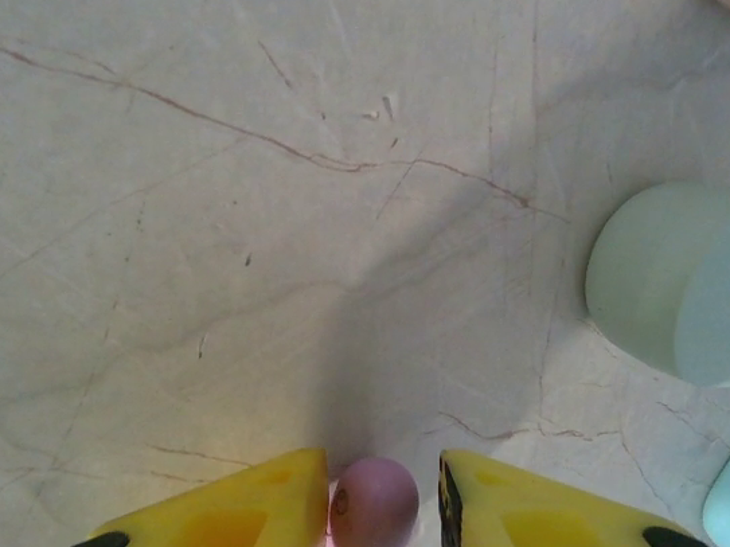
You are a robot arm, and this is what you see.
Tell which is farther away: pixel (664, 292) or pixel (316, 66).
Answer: Pixel (664, 292)
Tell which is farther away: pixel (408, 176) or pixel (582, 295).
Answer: Pixel (582, 295)
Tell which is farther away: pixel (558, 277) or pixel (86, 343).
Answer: Pixel (558, 277)
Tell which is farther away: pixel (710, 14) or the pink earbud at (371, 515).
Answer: Pixel (710, 14)
